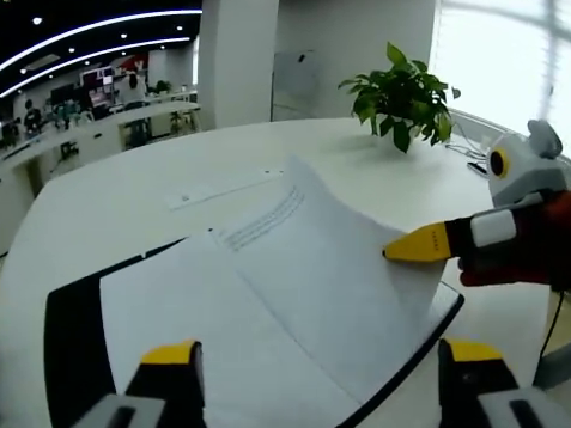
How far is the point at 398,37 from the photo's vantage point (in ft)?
6.330

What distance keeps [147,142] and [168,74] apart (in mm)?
3462

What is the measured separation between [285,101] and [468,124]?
2484 mm

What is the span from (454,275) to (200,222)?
39.3 centimetres

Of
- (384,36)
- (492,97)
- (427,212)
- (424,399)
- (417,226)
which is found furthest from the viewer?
(384,36)

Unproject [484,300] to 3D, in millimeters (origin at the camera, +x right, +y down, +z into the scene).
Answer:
(255, 112, 238)

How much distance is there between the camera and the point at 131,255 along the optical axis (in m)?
0.321

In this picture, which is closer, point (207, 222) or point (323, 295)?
point (323, 295)

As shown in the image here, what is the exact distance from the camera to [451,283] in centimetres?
27.1

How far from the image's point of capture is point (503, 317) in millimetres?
208

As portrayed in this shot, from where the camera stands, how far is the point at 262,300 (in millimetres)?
252

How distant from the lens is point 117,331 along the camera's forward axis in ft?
0.685

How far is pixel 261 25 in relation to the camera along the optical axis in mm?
2302

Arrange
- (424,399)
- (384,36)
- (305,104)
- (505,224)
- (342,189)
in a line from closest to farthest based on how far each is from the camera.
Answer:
(505,224) < (424,399) < (342,189) < (384,36) < (305,104)

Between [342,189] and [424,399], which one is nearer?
[424,399]

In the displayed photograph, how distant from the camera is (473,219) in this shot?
0.138m

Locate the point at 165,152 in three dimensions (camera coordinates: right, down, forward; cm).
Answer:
(-40.5, -20.8, 76.3)

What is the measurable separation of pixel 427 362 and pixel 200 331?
225 mm

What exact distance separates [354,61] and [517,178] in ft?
9.530

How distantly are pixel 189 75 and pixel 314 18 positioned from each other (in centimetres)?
515.0

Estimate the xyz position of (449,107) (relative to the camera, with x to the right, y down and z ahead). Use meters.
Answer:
(1.495, -1.050, 1.853)

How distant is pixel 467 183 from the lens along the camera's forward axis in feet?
1.980

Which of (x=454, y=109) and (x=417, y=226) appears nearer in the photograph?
(x=417, y=226)
